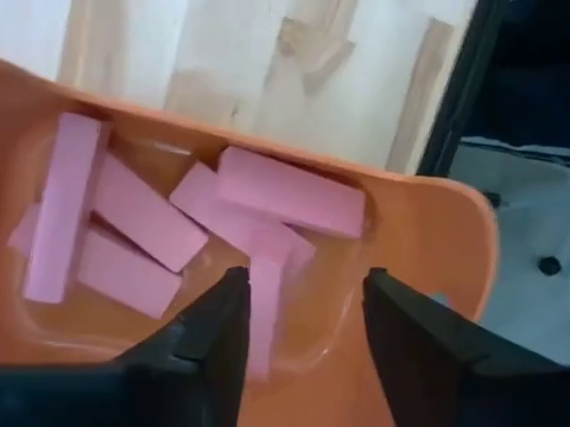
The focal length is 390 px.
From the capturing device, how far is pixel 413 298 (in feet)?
0.28

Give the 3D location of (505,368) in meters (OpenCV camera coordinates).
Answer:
(0.032, 0.023, 0.056)

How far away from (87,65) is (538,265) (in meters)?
1.45

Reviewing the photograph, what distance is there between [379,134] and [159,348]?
177 mm

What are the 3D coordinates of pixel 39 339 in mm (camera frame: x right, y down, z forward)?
(-122, 63, 186)

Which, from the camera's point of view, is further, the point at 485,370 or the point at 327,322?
the point at 327,322

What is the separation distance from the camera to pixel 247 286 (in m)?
0.09

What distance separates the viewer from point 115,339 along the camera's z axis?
195mm

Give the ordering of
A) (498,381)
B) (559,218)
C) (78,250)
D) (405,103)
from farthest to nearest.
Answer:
(559,218) → (405,103) → (78,250) → (498,381)

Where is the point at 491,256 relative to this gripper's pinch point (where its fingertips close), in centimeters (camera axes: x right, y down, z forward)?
(6.7, -0.5, 3.0)

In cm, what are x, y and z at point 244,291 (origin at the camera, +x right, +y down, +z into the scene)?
(-1.0, 1.8, 9.0)

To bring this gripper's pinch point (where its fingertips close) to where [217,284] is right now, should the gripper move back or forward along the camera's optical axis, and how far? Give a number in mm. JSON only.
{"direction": "back", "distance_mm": 17}

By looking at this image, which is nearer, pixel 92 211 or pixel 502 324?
pixel 92 211

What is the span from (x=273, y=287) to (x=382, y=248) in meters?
0.06

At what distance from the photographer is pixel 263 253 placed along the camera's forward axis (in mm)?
181

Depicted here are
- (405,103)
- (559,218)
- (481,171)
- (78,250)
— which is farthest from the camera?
(559,218)

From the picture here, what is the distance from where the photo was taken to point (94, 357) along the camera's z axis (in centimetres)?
18.9

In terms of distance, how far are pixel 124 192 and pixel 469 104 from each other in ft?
0.62

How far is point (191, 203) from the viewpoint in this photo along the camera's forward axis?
17.5 centimetres

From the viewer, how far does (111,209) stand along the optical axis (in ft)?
0.55

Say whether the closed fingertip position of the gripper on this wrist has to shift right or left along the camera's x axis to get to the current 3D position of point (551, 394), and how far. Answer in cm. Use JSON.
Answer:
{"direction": "right", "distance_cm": 2.3}

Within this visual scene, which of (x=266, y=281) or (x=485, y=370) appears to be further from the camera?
(x=266, y=281)

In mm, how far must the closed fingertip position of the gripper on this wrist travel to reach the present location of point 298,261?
89

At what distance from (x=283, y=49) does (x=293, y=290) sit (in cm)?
12.5

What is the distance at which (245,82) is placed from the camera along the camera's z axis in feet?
0.61

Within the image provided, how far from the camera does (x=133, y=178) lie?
17.2 centimetres

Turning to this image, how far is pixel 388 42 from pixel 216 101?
9.4cm
